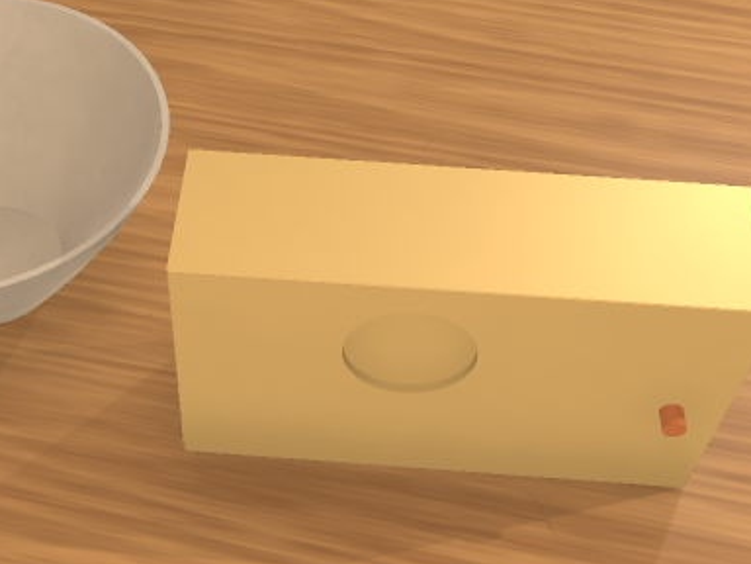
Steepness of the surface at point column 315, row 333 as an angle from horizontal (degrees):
90°
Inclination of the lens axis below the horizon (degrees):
50°
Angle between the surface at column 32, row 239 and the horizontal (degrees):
0°
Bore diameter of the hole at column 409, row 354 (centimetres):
5 cm
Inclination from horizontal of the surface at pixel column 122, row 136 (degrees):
58°
